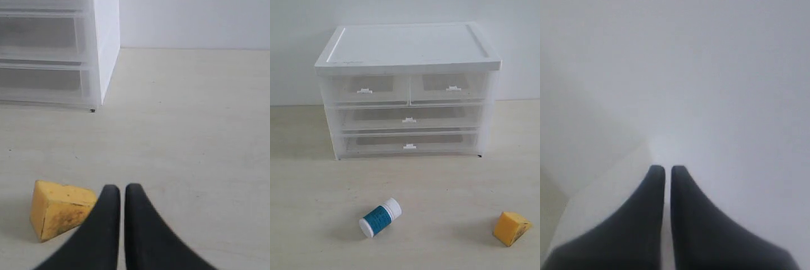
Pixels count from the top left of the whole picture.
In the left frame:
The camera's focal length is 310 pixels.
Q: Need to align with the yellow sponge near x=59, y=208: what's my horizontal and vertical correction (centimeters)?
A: left 5.7 cm, then down 10.0 cm
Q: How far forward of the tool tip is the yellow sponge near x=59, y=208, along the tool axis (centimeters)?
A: 13.9 cm
